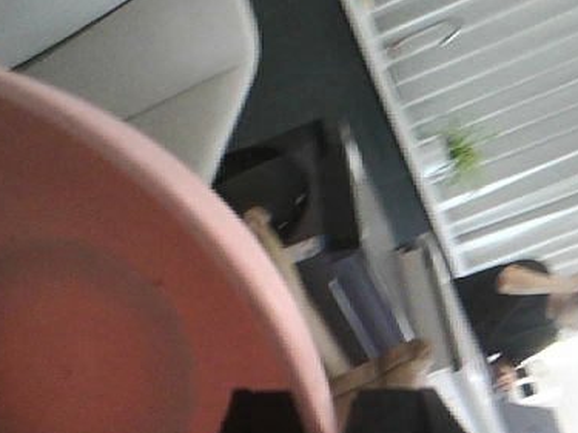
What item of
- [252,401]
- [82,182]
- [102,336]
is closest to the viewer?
[252,401]

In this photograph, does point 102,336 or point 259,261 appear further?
point 102,336

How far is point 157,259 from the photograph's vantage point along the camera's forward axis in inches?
5.55

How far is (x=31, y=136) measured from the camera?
122mm

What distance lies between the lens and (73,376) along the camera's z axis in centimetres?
16.2

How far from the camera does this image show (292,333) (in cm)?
9.9

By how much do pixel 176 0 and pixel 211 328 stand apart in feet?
3.25

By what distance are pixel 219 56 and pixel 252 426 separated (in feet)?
3.41

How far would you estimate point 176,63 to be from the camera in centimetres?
108.5

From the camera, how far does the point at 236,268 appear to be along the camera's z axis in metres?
0.10

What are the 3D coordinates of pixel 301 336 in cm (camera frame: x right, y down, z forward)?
(0.2, 1.6, 10.2)

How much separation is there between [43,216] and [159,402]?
4.5cm

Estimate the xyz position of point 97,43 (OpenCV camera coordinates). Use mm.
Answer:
(-261, -236, 1065)

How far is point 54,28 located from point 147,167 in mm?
1022

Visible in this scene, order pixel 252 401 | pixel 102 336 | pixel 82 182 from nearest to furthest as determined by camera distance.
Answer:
pixel 252 401
pixel 82 182
pixel 102 336

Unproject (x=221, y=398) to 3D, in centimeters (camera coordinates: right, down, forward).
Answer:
(-1.3, 3.6, 14.9)

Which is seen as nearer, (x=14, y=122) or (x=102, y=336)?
(x=14, y=122)

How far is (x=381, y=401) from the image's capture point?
0.353ft

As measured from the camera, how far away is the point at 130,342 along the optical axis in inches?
6.17

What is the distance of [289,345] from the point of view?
0.319ft

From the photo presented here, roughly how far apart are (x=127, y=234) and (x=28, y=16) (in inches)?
38.05

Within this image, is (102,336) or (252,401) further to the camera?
(102,336)
